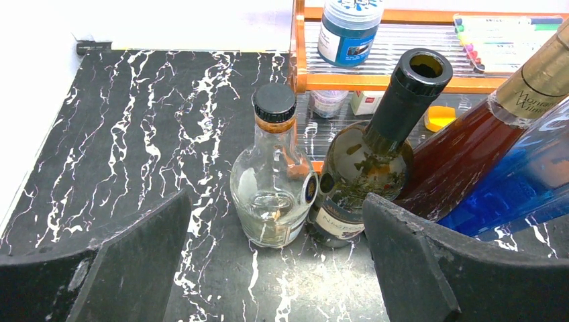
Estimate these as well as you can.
The blue bottle at (518, 198) doesn't move. Which way, right or left, does the dark bottle at (368, 161) need to travel in the image to reach it?

right

For horizontal alignment with the stationary gripper, must the wine bottle at (459, 154) be moved to the left? True or false?

true

